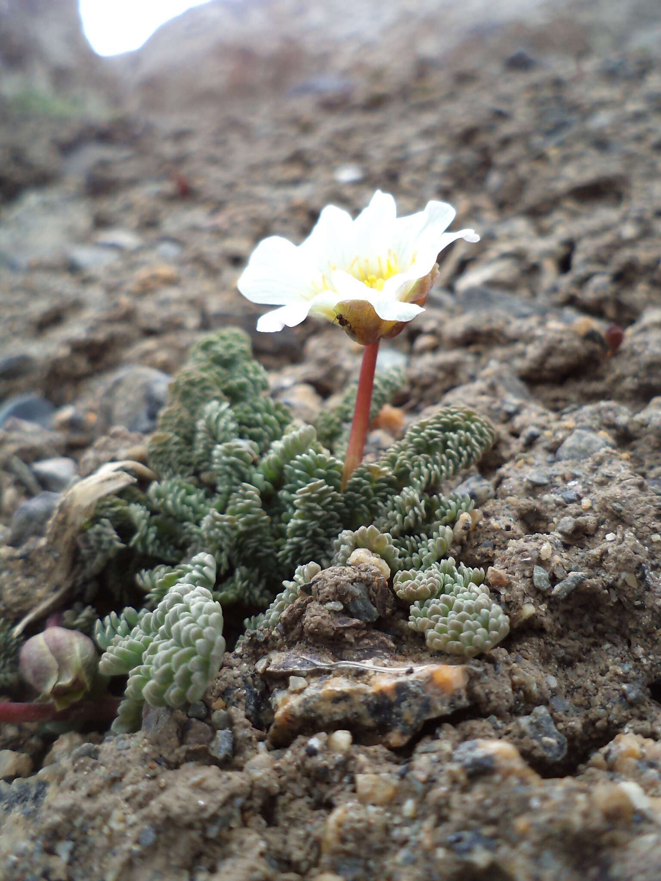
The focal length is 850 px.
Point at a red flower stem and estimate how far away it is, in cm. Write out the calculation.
Location: (361, 412)
Edge pixels: (342, 488), (377, 340)
Size in the image = √((377 - 342)² + (488 - 340)²) = 152 px
True size ≈ 2.0 cm
Depth = focal length × true size / size in the image = 850 × 2.0 / 152 = 11.2 cm
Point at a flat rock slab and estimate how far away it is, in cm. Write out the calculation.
Location: (371, 703)
Edge pixels: (274, 717), (466, 691)
Size in the image = √((466 - 274)² + (717 - 691)²) = 194 px
True size ≈ 2.0 cm
Depth = focal length × true size / size in the image = 850 × 2.0 / 194 = 8.8 cm
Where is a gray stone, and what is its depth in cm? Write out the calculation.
Location: (496, 302)
Edge pixels: (456, 294), (546, 311)
Size in the image = √((546 - 456)² + (311 - 294)²) = 92 px
True size ≈ 1.7 cm
Depth = focal length × true size / size in the image = 850 × 1.7 / 92 = 15.7 cm
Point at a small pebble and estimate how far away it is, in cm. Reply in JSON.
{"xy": [580, 445], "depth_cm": 11.8}
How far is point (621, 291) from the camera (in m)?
0.155
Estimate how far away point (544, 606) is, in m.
0.099
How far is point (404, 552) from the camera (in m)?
0.105
